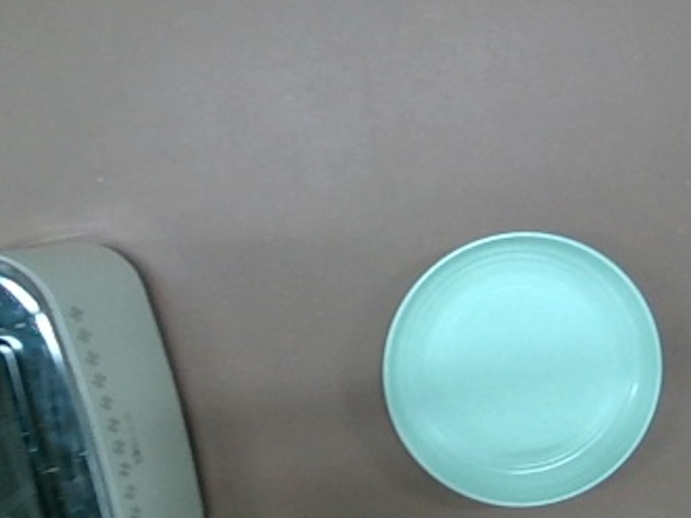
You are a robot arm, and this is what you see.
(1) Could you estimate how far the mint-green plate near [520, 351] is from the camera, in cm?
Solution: 59.3 centimeters
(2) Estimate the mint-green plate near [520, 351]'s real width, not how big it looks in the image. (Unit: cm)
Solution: 19.8 centimeters
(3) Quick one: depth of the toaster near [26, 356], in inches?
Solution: 16.4 inches
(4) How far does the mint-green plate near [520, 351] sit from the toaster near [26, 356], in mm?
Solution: 335 millimeters
